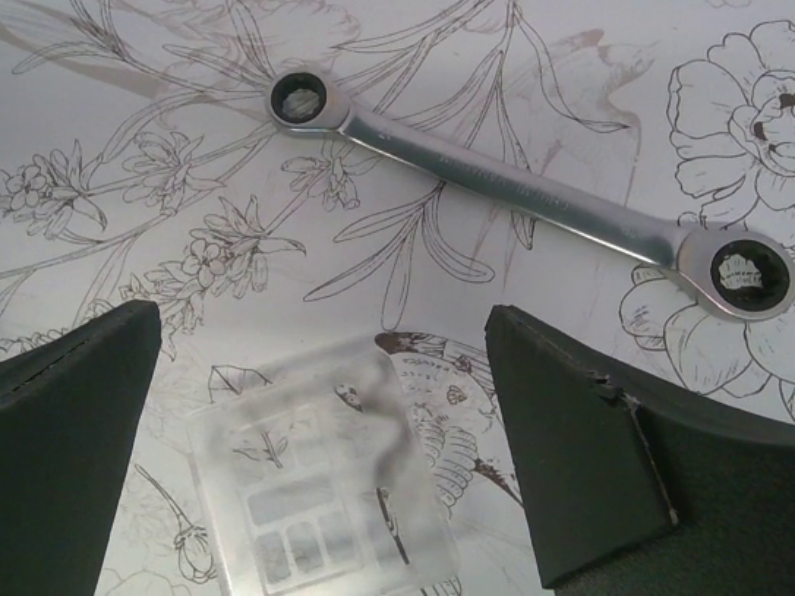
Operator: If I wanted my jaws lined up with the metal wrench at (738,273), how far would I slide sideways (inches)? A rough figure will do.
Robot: right by 7 in
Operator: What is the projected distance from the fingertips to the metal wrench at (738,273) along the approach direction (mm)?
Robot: 59 mm
